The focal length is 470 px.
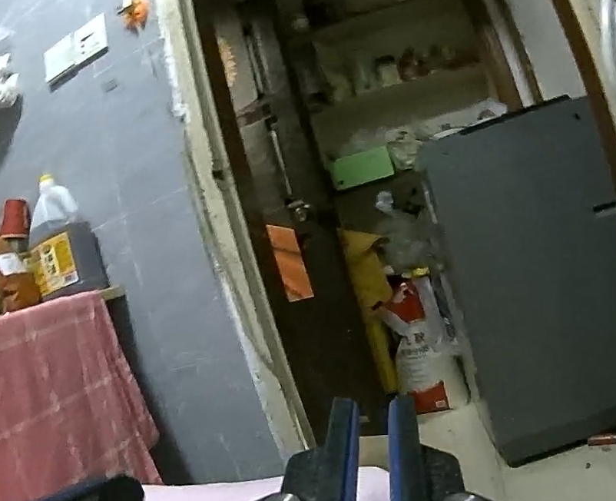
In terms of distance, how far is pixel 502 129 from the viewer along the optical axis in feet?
3.229

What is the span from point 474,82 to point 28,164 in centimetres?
168.5

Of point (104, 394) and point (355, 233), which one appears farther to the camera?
point (355, 233)

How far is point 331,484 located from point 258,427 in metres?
0.767

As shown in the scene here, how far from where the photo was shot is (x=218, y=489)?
0.420 metres

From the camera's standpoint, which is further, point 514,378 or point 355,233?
point 355,233

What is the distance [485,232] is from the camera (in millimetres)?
1006

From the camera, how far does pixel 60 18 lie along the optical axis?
852mm

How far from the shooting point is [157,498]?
1.417 ft

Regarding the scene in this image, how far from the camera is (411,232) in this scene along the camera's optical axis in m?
1.676

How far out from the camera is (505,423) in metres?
1.035

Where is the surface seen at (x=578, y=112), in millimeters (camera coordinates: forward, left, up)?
(949, -623, 343)

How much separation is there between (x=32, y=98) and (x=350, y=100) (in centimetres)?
136.1

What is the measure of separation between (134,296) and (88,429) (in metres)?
0.270

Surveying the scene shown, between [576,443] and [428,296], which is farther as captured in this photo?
[428,296]

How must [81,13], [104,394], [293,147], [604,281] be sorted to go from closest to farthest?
1. [104,394]
2. [81,13]
3. [604,281]
4. [293,147]

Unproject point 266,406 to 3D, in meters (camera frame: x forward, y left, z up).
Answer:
(0.791, 0.076, -0.268)

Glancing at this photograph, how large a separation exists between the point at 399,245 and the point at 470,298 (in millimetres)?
692

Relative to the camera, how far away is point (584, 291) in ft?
3.145

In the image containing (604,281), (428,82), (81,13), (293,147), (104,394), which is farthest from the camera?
(428,82)

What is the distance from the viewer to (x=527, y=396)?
1012 mm

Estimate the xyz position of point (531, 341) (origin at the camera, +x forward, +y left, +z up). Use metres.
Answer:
(0.996, -0.519, -0.207)

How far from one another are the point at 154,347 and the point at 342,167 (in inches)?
47.19
